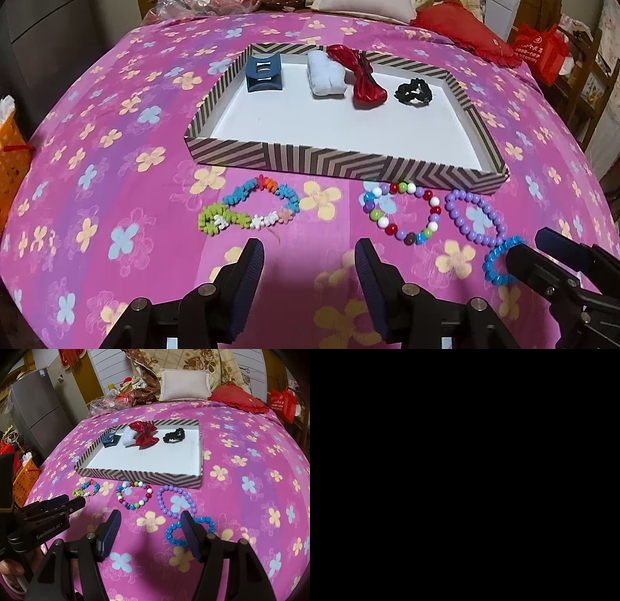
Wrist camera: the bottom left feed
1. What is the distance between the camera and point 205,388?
60.3 cm
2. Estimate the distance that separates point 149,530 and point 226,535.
12.3 cm
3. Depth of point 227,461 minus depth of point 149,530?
4.8 cm
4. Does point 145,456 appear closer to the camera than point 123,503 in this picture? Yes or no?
no
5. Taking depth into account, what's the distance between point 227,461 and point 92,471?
32.1 cm
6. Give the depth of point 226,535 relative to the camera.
13.7 cm
